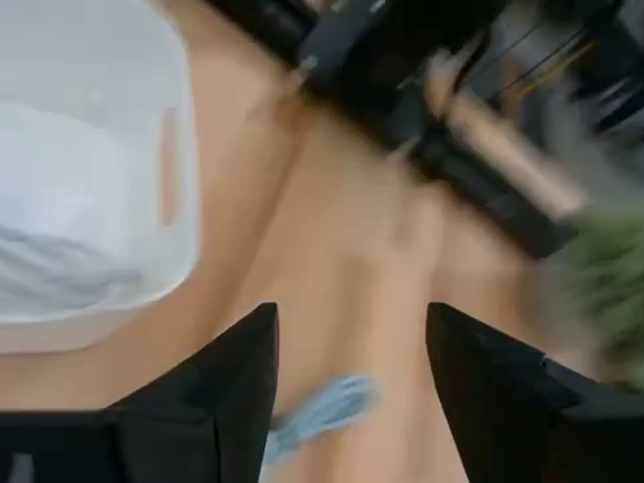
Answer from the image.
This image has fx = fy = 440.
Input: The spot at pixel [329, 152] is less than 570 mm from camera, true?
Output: yes
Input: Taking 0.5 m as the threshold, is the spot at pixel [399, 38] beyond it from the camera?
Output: no
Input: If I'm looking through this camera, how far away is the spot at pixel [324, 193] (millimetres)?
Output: The spot at pixel [324, 193] sits about 309 mm away.
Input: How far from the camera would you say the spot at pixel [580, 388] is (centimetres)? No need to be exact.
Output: The spot at pixel [580, 388] sits about 7 cm away.
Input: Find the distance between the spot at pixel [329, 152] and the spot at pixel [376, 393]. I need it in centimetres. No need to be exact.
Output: They're about 18 cm apart.
